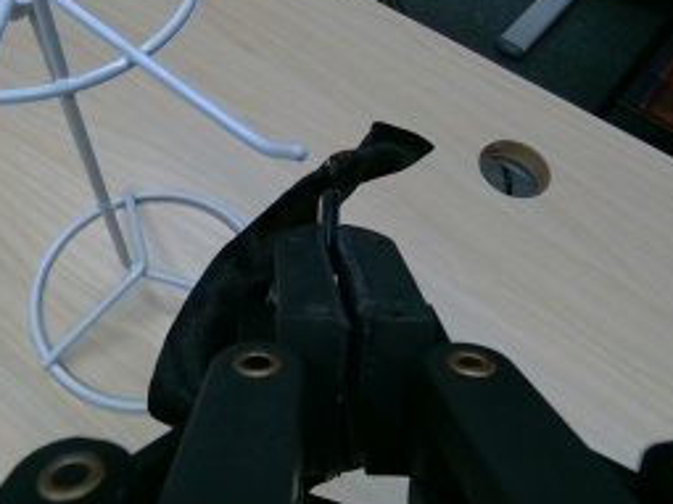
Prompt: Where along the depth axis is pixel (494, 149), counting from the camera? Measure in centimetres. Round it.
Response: I'd estimate 43 cm.

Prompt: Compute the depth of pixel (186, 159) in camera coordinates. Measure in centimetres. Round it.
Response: Pixel (186, 159) sits about 38 cm away.

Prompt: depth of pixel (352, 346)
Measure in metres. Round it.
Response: Estimated at 0.08 m.

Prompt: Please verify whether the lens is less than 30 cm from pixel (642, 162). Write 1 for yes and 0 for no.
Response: 0

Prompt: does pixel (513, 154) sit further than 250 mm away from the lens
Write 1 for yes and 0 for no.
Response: 1

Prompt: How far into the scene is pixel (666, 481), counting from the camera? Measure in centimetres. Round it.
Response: 6 cm.

